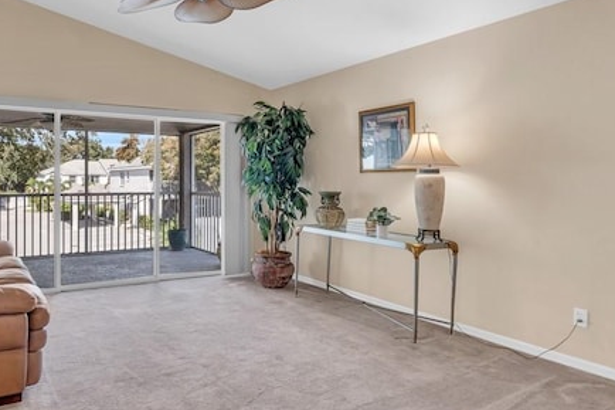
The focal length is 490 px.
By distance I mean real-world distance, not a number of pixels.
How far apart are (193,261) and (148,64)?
7.87 ft

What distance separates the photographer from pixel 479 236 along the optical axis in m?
3.79

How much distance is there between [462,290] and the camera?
12.9 ft

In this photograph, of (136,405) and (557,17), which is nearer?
(136,405)

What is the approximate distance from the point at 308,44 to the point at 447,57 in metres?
1.28

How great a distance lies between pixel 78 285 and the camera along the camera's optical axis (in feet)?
16.2

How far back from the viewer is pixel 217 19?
2946 millimetres

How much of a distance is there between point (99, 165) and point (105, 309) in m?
1.71

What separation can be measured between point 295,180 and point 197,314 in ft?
5.85

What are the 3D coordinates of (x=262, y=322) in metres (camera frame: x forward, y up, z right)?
(3.99, -0.95, -0.37)

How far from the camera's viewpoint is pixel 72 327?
3.72 m

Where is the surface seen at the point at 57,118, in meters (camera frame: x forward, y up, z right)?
(4.73, 0.88, -2.56)

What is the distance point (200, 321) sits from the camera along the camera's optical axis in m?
3.98

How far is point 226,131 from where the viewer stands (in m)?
5.81

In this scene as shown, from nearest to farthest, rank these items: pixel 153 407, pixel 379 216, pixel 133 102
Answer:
pixel 153 407 < pixel 379 216 < pixel 133 102

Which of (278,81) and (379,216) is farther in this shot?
(278,81)

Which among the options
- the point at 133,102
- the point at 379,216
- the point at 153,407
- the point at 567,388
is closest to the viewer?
the point at 153,407

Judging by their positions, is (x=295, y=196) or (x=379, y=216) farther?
(x=295, y=196)

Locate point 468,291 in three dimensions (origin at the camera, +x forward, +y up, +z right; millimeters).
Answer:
(3886, -654, 1216)

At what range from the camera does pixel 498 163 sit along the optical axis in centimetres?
365

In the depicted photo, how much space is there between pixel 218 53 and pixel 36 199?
2.44 metres

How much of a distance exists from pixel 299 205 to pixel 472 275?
1976 mm

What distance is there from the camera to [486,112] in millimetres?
3698
